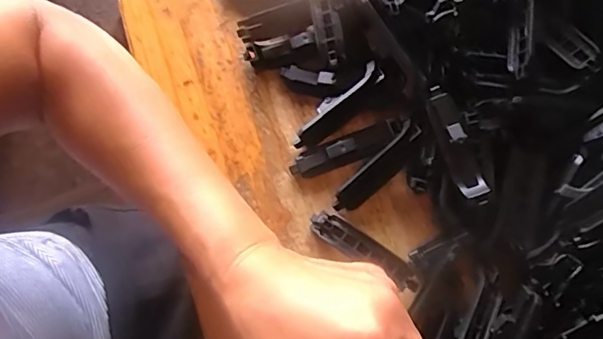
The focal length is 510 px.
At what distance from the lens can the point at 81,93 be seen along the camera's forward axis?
0.290m

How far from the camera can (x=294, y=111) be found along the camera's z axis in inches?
13.68

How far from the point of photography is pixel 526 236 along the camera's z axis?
31.0cm

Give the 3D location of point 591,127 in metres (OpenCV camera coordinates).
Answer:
(0.171, -0.025, 0.300)

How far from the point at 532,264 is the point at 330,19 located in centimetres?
19.8

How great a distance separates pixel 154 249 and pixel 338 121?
240mm

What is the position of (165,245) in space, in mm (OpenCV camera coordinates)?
(-129, 72, 481)

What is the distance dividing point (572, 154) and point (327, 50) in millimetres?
164

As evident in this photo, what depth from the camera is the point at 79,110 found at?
292mm

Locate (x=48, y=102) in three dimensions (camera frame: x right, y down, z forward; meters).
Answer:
(-0.147, -0.039, 0.295)

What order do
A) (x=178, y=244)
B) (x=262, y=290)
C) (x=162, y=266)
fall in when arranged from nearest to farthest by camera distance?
1. (x=262, y=290)
2. (x=178, y=244)
3. (x=162, y=266)

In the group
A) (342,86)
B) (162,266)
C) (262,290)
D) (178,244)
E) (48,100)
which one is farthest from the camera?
(162,266)

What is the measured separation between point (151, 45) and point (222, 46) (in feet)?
0.167

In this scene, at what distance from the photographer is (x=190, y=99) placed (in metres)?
0.348

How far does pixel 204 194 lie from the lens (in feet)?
0.895

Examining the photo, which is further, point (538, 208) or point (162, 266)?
point (162, 266)

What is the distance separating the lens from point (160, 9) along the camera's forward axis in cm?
36.0

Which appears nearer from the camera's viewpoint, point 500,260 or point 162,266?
point 500,260

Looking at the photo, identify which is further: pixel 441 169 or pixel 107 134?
pixel 441 169

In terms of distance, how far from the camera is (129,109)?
0.296 meters

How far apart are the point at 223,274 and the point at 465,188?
0.503ft

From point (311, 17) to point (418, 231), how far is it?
0.526 ft

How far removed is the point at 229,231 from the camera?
261mm
